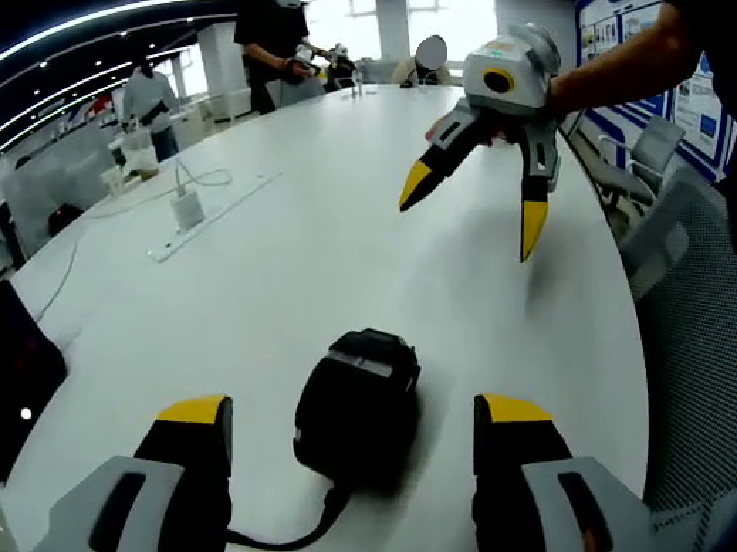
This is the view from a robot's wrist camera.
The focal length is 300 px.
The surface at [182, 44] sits 3.89m from the camera.
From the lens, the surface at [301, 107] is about 1.21m away.
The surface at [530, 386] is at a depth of 0.20m.
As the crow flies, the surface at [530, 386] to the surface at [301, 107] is 1.41m.
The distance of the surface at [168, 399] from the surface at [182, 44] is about 7.13m.
